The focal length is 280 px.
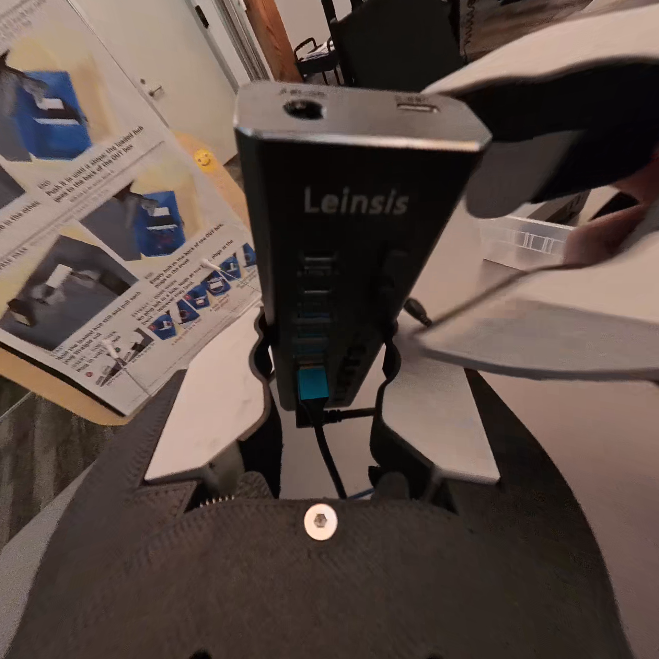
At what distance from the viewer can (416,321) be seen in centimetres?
11.4

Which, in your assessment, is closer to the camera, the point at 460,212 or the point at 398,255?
the point at 398,255

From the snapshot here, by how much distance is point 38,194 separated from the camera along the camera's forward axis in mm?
274

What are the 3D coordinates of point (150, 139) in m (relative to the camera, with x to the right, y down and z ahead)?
(-0.194, -0.207, 0.301)

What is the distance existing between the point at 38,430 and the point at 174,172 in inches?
103.16

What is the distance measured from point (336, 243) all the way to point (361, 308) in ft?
0.095

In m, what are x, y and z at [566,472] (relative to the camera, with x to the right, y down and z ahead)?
(0.244, 0.147, 0.285)

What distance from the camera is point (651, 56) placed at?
0.064 metres

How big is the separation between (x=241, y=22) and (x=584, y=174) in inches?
194.96

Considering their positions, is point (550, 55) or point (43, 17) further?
point (43, 17)

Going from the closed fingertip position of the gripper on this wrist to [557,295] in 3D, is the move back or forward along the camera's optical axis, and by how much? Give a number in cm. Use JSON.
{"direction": "back", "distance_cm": 9.6}

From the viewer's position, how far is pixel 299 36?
3.090 meters

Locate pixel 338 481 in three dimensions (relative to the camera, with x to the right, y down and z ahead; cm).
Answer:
(0.7, 11.2, 20.5)

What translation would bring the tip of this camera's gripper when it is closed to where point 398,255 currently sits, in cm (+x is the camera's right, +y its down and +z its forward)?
(1.9, -1.1, -7.0)

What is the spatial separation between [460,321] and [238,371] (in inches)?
2.63

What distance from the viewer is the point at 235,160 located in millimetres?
3508

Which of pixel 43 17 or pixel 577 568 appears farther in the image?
pixel 43 17

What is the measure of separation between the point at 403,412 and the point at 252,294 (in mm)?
353

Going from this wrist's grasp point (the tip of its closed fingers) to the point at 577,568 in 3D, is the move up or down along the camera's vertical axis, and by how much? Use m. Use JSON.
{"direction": "down", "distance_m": 0.050}

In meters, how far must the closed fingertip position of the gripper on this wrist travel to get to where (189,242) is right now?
0.289

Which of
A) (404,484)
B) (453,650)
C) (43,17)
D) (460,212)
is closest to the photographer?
(453,650)

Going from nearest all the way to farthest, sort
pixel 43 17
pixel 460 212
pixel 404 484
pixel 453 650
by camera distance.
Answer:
pixel 453 650 → pixel 404 484 → pixel 43 17 → pixel 460 212

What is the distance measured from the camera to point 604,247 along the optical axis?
10.5cm

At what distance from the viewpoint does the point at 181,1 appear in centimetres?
270.3

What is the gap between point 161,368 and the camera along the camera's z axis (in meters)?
0.363

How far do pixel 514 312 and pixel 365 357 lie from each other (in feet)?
0.248

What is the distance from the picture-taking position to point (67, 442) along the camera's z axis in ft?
5.736
